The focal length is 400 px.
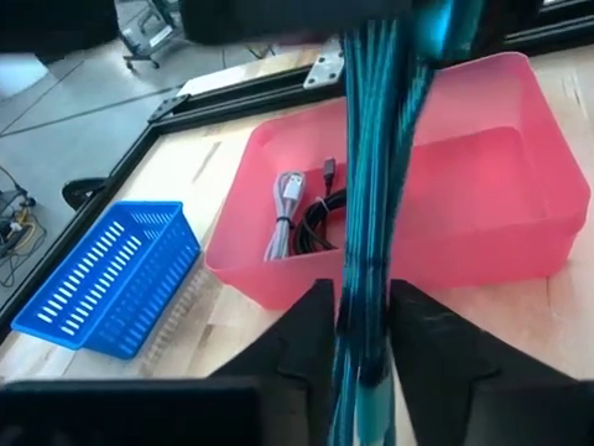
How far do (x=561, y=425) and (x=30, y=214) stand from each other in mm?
3457

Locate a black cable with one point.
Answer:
(319, 219)

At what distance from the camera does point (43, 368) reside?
0.405 metres

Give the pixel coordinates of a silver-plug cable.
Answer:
(286, 203)

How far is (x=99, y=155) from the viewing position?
313.8 centimetres

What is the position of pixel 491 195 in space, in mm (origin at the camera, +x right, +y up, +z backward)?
(157, 23, -312)

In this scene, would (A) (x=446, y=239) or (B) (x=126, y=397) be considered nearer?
(B) (x=126, y=397)

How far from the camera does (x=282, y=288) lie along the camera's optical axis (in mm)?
300

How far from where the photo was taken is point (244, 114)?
1.923ft

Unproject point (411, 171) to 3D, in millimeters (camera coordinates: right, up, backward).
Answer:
(107, 48, -369)

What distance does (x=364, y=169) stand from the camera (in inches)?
3.33

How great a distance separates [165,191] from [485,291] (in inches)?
16.45

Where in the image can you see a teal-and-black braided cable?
[373, 161]

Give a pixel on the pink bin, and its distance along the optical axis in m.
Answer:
(520, 161), 0.321 m

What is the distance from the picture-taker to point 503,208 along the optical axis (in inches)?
11.75

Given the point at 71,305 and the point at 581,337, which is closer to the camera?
the point at 581,337

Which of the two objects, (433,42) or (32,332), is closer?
(433,42)

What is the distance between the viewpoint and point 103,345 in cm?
33.1

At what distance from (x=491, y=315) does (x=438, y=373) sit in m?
0.212

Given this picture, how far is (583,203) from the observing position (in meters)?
0.202

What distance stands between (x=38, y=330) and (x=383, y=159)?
1.306ft
